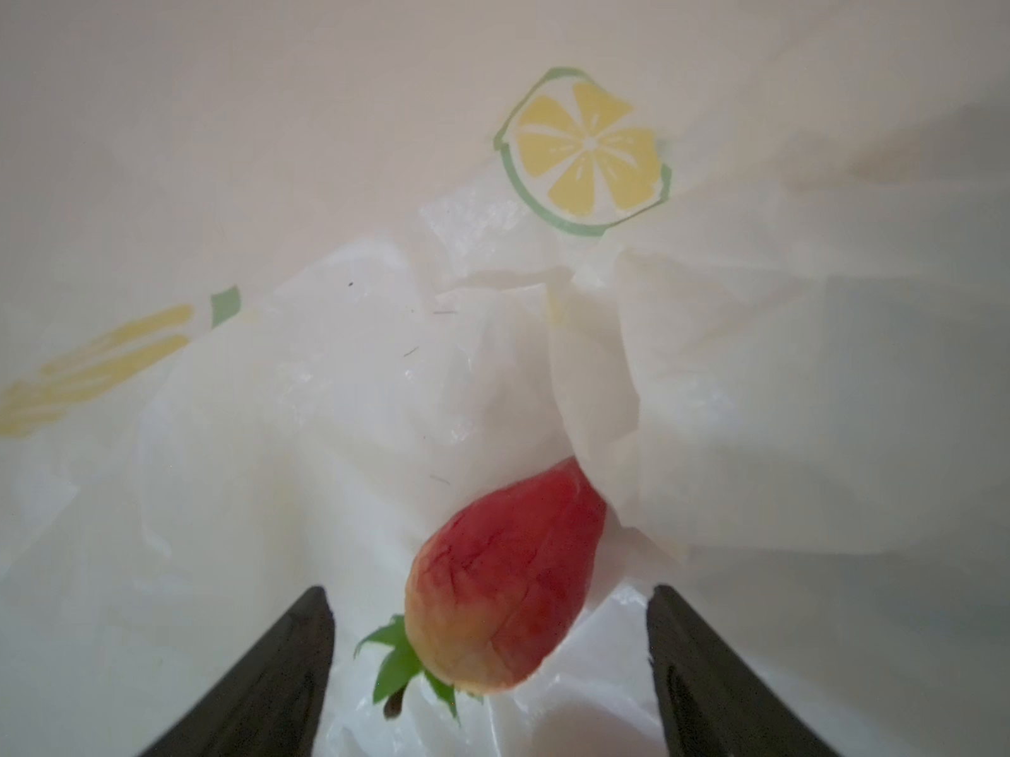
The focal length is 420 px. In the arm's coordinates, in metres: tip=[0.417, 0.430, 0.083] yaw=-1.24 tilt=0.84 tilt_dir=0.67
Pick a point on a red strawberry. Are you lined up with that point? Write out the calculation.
Red strawberry: at (505, 576)
Spot straight below the gripper: (507, 596)
Gap right in the picture ≈ -0.001 m
Gap up in the picture ≈ 0.003 m
Picture right, in the arm's axes = (cos(yaw), sin(yaw)) = (cos(-1.24), sin(-1.24)) = (0.325, -0.946)
Picture up, in the arm's axes = (-sin(yaw), cos(yaw)) = (0.946, 0.325)
Move = gap right × picture right + gap up × picture up = -0.001 × (0.325, -0.946) + 0.003 × (0.946, 0.325) = (0.003, 0.002) m
Target = tip + move = (0.417, 0.430) + (0.003, 0.002) = (0.420, 0.432) m
Distance to move = √(0.003² + 0.002²) = 0.004 m
Lined up (within 0.02 m)? 0.004 < 0.02, so yes
